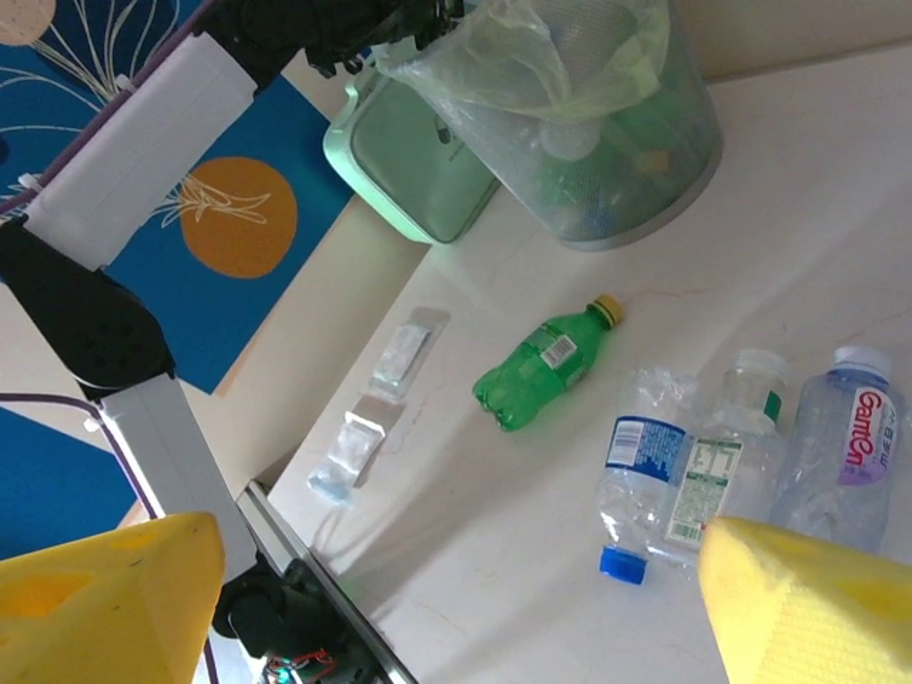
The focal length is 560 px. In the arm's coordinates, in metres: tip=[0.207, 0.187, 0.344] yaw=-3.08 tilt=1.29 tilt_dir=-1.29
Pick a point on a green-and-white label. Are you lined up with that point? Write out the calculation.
Green-and-white label: at (714, 456)
Where the gripper would land if lowered straight down: below the image
Offset right in the image ≈ -0.004 m
Offset up in the image ≈ 0.152 m
Image right, in the arm's axes = (cos(yaw), sin(yaw)) = (cos(-3.08), sin(-3.08)) = (-0.998, -0.062)
Image up, in the arm's axes = (-sin(yaw), cos(yaw)) = (0.062, -0.998)
Move = offset right × image right + offset up × image up = -0.004 × (-0.998, -0.062) + 0.152 × (0.062, -0.998) = (0.013, -0.151) m
Goal = tip + move = (0.207, 0.187) + (0.013, -0.151) = (0.220, 0.036) m
Distance to move = √(0.013² + (-0.151)²) = 0.152 m
Lined up (within 0.02 m)? 0.152 ≥ 0.02, so no
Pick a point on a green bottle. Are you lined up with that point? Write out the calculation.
Green bottle: at (559, 352)
Where the gripper would land if lowered straight down: below the image
Offset right in the image ≈ -0.101 m
Offset up in the image ≈ 0.297 m
Image right, in the arm's axes = (cos(yaw), sin(yaw)) = (cos(-3.08), sin(-3.08)) = (-0.998, -0.062)
Image up, in the arm's axes = (-sin(yaw), cos(yaw)) = (0.062, -0.998)
Move = offset right × image right + offset up × image up = -0.101 × (-0.998, -0.062) + 0.297 × (0.062, -0.998) = (0.119, -0.290) m
Goal = tip + move = (0.207, 0.187) + (0.119, -0.290) = (0.326, -0.103) m
Distance to move = √(0.119² + (-0.290)²) = 0.313 m
Lined up (within 0.02 m)? 0.313 ≥ 0.02, so no
